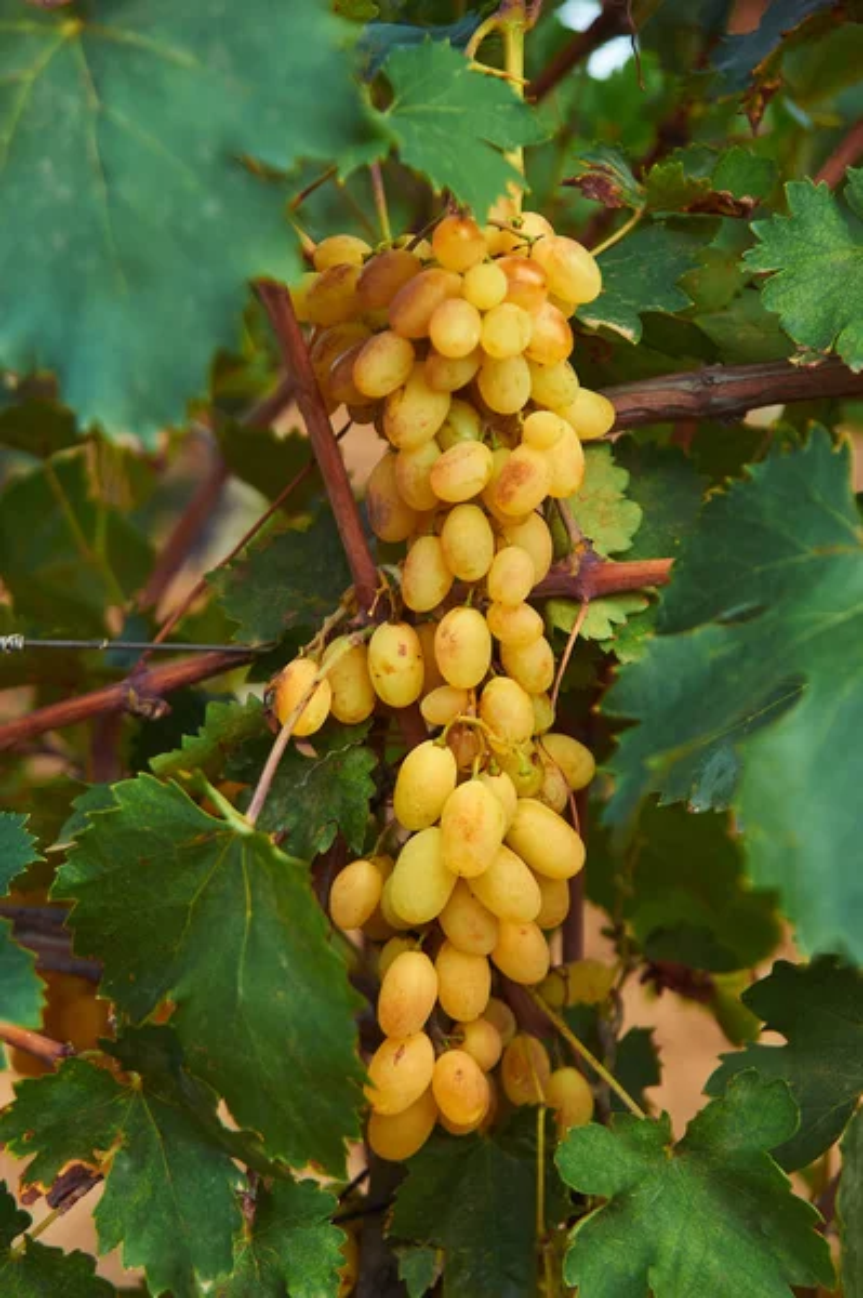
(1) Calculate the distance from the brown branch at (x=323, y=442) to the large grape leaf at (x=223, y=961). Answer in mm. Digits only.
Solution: 160
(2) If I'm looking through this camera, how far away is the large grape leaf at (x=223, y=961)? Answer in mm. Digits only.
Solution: 644
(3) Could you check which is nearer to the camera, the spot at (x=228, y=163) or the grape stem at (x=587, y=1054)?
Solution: spot at (x=228, y=163)
